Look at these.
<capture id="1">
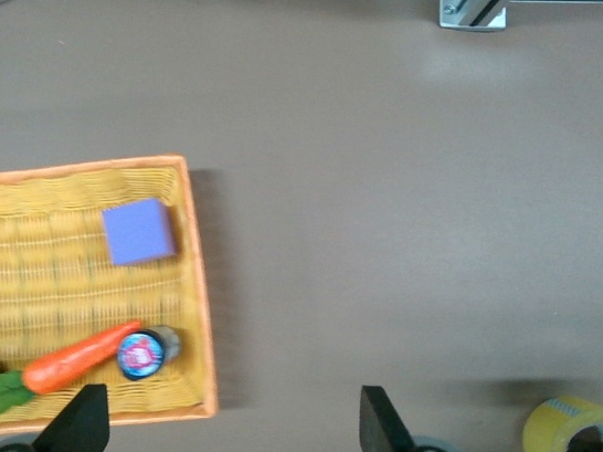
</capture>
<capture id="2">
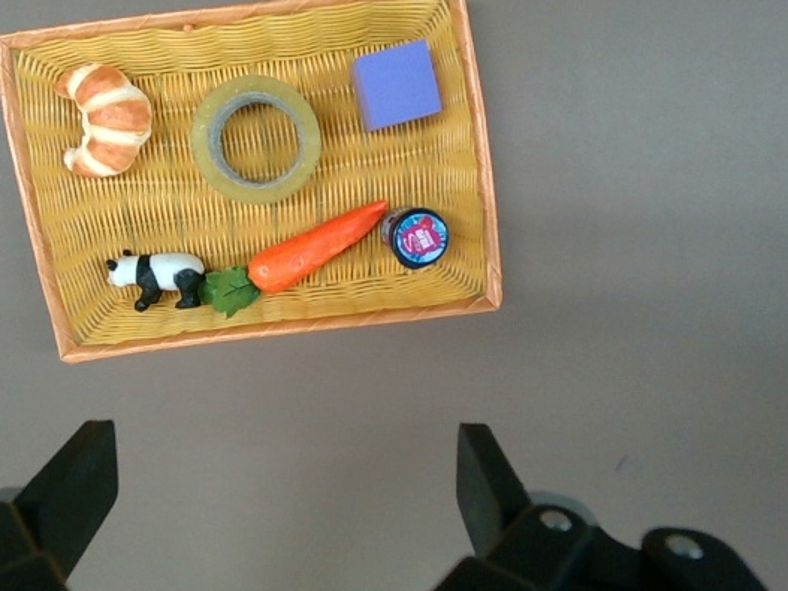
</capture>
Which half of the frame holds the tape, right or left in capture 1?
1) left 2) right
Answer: 2
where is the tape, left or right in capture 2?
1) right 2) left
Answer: 2
